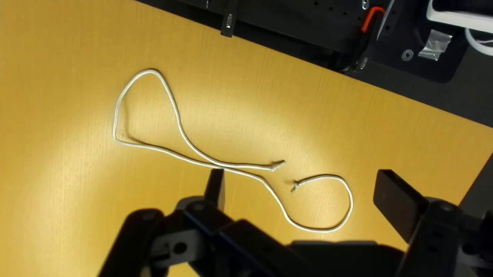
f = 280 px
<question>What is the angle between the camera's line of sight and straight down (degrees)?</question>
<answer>20 degrees</answer>
